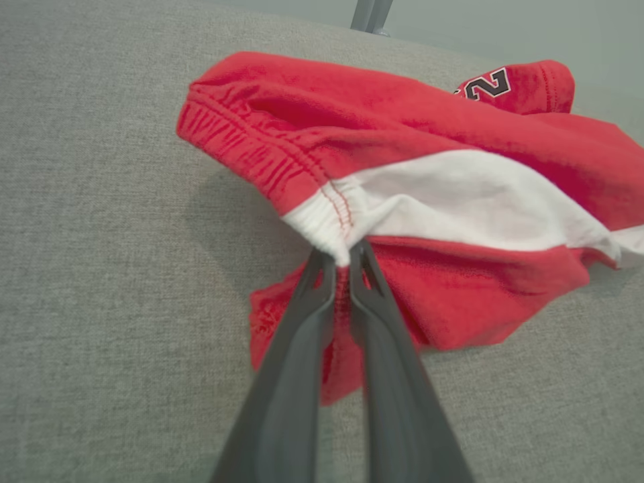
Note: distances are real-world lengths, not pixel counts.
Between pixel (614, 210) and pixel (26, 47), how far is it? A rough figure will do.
about 0.34 meters
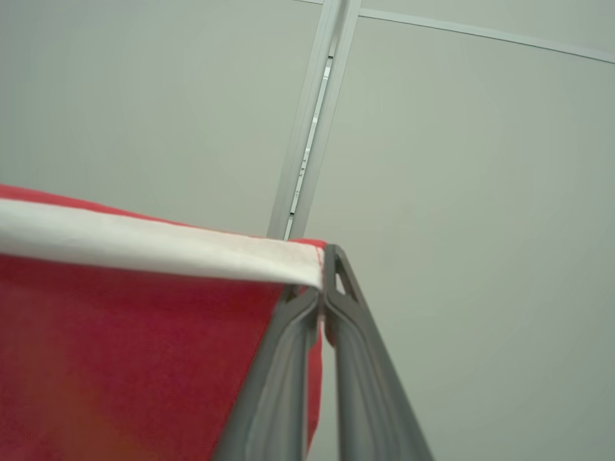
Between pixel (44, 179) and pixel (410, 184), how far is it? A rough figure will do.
about 0.83 meters
